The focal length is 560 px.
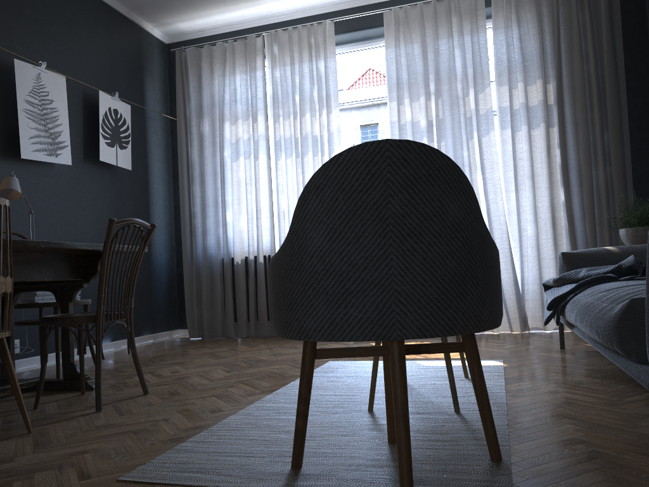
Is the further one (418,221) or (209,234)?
(209,234)

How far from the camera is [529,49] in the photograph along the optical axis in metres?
4.45

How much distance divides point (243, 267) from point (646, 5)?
396 cm

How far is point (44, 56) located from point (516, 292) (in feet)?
13.0

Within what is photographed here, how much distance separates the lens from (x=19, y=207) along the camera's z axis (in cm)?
378

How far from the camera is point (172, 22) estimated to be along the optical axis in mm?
5331

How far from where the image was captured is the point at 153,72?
213 inches

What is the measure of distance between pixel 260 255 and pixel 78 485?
367 centimetres

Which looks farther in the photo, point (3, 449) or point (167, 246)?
point (167, 246)

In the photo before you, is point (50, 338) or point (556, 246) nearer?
point (50, 338)

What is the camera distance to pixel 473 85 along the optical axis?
457 cm

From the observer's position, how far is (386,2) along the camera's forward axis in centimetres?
502

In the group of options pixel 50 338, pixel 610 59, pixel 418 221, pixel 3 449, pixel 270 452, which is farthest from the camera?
pixel 610 59

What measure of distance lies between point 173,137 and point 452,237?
15.7ft

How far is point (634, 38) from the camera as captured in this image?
443 centimetres

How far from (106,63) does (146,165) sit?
943 mm

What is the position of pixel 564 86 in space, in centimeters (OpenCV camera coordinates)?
(187, -129, 438)

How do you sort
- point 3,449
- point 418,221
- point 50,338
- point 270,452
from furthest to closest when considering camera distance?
point 50,338
point 3,449
point 270,452
point 418,221

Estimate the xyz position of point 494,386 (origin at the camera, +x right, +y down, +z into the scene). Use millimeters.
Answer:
(731, 576, 2415)

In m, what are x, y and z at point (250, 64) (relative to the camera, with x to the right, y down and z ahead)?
(-0.68, -1.72, 5.17)

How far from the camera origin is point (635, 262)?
102 inches

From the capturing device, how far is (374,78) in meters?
5.25

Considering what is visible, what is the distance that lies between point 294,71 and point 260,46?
459 mm
